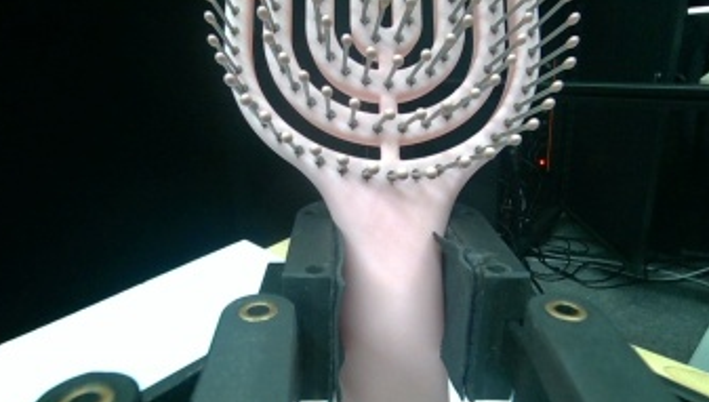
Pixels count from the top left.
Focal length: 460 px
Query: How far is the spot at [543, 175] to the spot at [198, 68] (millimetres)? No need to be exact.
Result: 1363 millimeters.
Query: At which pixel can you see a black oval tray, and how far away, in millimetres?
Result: I can't tell, because I don't see any black oval tray.
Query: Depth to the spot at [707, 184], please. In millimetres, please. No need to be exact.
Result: 1489 millimeters.
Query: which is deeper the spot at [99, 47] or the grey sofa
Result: I can't see the grey sofa here.
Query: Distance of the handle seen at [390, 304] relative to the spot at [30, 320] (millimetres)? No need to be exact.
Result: 1099 millimeters.
